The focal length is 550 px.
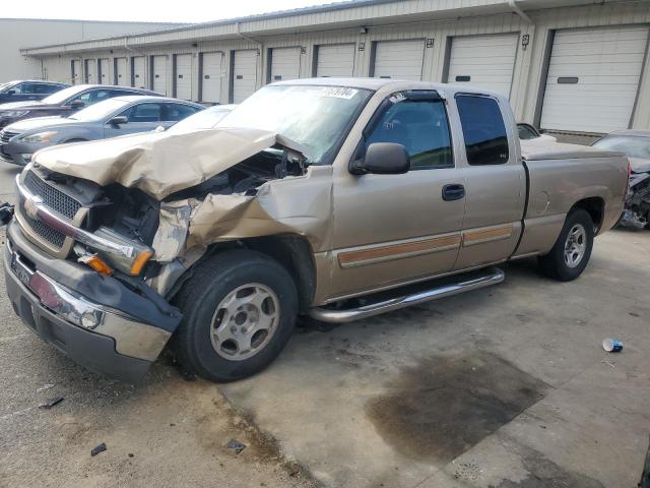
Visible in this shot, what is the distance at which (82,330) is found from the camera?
9.09ft

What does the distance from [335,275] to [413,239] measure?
2.44 feet

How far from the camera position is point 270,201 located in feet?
10.5

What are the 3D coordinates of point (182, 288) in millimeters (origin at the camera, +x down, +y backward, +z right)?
(251, -3094, -810)

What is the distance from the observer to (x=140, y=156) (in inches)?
120

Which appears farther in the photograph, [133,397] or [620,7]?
[620,7]

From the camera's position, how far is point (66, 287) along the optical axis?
286cm

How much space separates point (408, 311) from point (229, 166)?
7.77 feet

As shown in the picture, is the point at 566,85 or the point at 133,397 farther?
the point at 566,85

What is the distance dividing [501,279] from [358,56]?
1365 centimetres

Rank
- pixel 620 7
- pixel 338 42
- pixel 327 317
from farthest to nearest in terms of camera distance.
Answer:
pixel 338 42 > pixel 620 7 > pixel 327 317

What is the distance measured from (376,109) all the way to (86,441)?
2.71 metres

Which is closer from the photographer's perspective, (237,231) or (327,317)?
(237,231)

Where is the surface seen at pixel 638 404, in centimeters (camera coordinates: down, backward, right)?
(105, -357, 205)

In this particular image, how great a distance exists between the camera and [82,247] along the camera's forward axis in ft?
9.90

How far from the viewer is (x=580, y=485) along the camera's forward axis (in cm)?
273

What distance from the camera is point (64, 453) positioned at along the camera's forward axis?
2703 mm

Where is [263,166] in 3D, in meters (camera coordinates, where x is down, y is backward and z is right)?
(-0.54, -3.81, -0.43)

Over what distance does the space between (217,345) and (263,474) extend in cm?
87

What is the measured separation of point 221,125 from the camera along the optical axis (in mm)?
4461

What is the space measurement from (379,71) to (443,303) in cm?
1307

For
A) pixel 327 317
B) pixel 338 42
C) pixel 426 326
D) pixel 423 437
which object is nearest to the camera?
pixel 423 437

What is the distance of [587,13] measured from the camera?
12062mm
